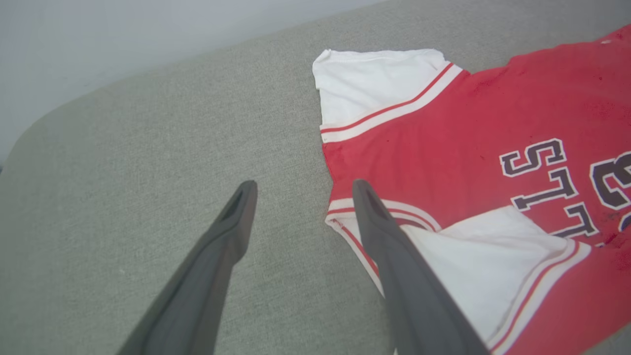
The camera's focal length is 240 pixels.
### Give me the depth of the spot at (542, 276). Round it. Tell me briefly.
The depth is 17 centimetres.

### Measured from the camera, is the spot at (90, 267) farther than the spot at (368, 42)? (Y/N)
N

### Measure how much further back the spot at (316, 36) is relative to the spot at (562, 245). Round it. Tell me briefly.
The spot at (316, 36) is farther by 15 centimetres.

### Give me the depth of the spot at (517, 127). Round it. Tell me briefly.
It's about 24 centimetres away.

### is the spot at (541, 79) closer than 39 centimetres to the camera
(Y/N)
Y

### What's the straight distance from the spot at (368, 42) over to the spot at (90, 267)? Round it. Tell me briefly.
Approximately 38 centimetres.

